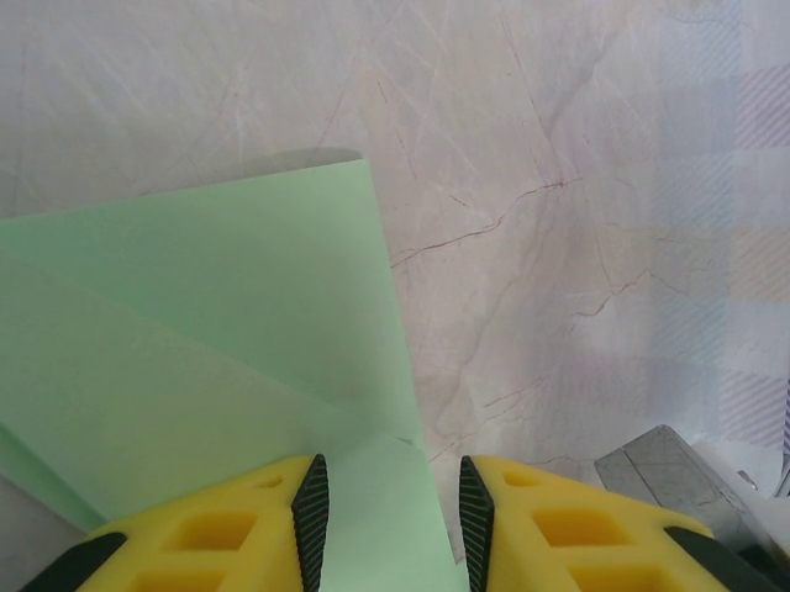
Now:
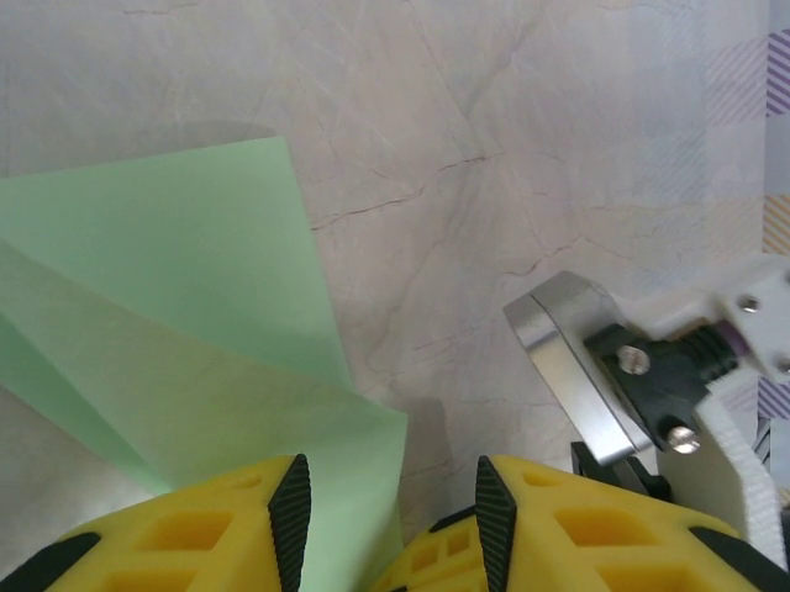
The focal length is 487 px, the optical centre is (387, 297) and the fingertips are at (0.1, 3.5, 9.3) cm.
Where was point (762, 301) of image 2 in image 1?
out of view
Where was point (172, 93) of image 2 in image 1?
[233, 94]
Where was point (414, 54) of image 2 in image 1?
[500, 61]
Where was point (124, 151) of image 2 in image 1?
[170, 168]
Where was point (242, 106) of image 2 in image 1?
[315, 114]
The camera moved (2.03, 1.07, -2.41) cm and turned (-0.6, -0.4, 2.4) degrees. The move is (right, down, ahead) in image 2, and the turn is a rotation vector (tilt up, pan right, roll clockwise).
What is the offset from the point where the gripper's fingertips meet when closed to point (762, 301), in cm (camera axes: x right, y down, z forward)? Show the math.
Same point in image 1: out of view, so can't triangulate
Depth ≈ 9.5 cm
Right of the camera = (x - centre x) · depth / focal length = (762 - 387) · 9.5 / 487 = 7.3 cm
Down from the camera = (y - centre y) · depth / focal length = (301 - 297) · 9.5 / 487 = 0.1 cm
From the fingertips = (right, down, depth) - fingertips = (7.3, 0.1, 9.5) - (0.1, 3.5, 9.3) = (7.2, -3.4, 0.2) cm
Would closing now pinch that exact spot? no
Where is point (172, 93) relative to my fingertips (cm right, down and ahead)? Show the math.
Same point in image 1: (233, 94)
Lens distortion: small
Corrected for the turn = (233, 94) rotated by (0.6, 0.4, -2.4) degrees = (228, 95)
Parallax in x = 228 - 172 = 56 px
Pixels from centre = 228 - 387 = -159 px
Depth = (focal length · move right - pixels from centre · move ahead) / parallax = (487 · 2.03 - (-159) · (-2.41)) / 56 = (988.61 - 383.19) / 56 = 605.42 / 56 = 10.8 cm
Right of the camera = (x - centre x) · depth / focal length = (172 - 387) · 10.8 / 487 = -4.8 cm
Down from the camera = (y - centre y) · depth / focal length = (93 - 297) · 10.8 / 487 = -4.5 cm
From the fingertips = (right, down, depth) - fingertips = (-4.8, -4.5, 10.8) - (0.1, 3.5, 9.3) = (-4.9, -8.0, 1.5) cm
Would closing now pinch that exact spot? no
